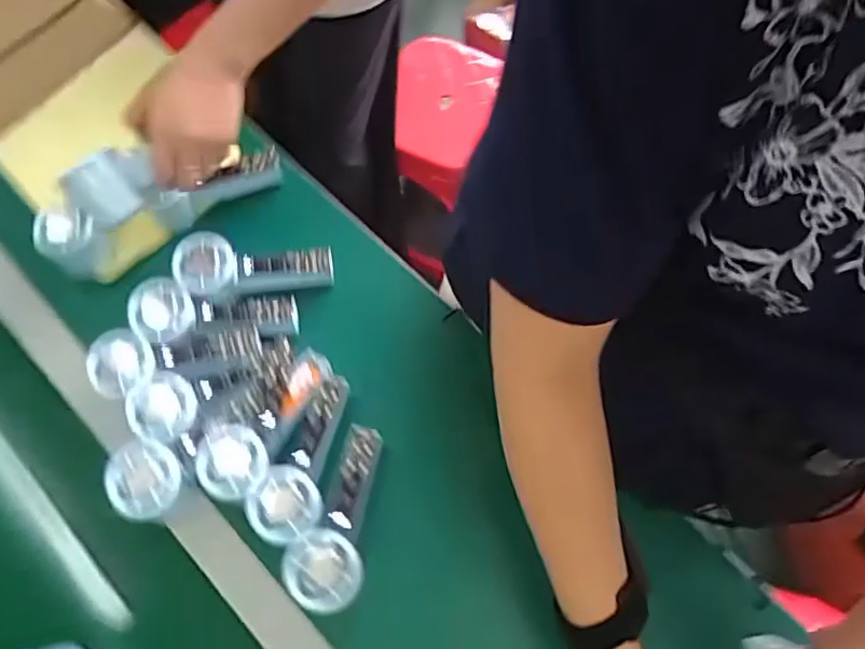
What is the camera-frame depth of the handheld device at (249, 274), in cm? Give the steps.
Edges: (171, 260), (334, 281)
Actual span parallel to the image plane ~ 16.5 cm
Span in pixels = sqrt((334 - 171)**2 + (281 - 260)**2) = 164 px
Focal length ~ 610 px
Distance from the camera = focal length * actual span / span in pixels = 610 * 16.5 / 164 = 61.4 cm
